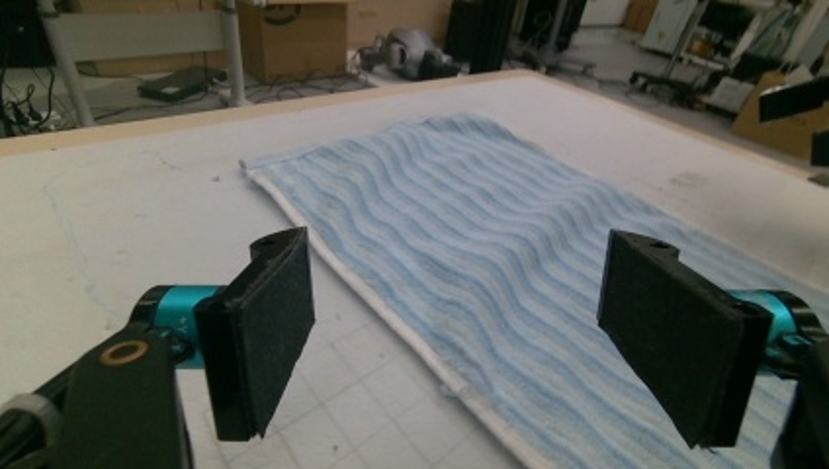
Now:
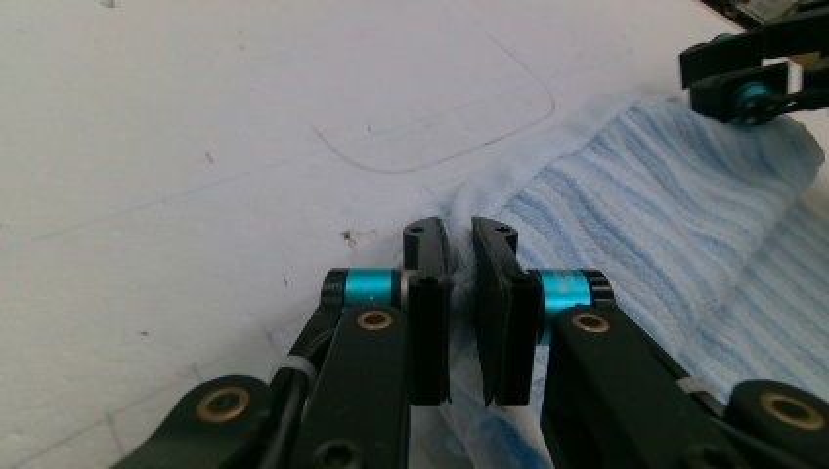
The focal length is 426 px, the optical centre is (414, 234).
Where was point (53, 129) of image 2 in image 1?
[197, 251]
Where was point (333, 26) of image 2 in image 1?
[351, 171]
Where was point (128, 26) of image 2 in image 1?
[227, 190]
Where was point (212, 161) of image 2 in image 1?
hidden
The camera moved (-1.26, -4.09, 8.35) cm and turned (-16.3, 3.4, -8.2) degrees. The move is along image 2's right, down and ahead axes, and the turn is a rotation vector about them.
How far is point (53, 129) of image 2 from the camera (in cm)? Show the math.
In image 1: (197, 251)
Lens distortion: small
Corrected for the turn = (197, 251) rotated by (16.3, -3.4, 8.2) degrees = (163, 90)
Shift in x = 163 − 53 = 110 px
Pixels from centre = 163 − 414 = -251 px
Depth = (focal length × move right − pixels from centre × move ahead) ÷ shift = (426 × (-1.26) − (-251) × 8.35) ÷ 110 = (-536.76 − (-2095.85)) ÷ 110 = 1559.09 ÷ 110 = 14.2 cm
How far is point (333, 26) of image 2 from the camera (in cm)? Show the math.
In image 1: (351, 171)
Lens distortion: small
Corrected for the turn = (351, 171) rotated by (16.3, -3.4, 8.2) degrees = (338, 25)
Shift in x = 338 − 333 = 5 px, too small to triangulate
Depth ≈ 22.4 cm
